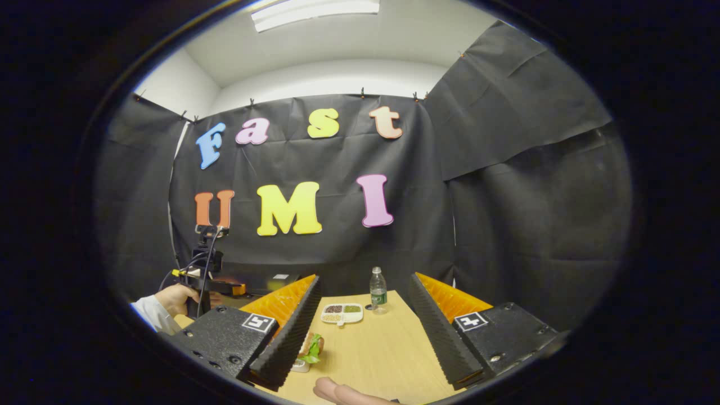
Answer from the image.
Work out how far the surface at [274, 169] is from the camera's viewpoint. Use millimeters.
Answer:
934 millimeters
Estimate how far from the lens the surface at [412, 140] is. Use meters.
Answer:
1.050 meters
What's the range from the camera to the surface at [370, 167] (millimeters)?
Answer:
1006 millimeters
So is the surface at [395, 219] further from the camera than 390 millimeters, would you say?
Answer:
Yes
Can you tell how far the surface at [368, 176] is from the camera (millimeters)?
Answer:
985 millimeters
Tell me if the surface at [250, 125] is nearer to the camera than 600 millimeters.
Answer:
No
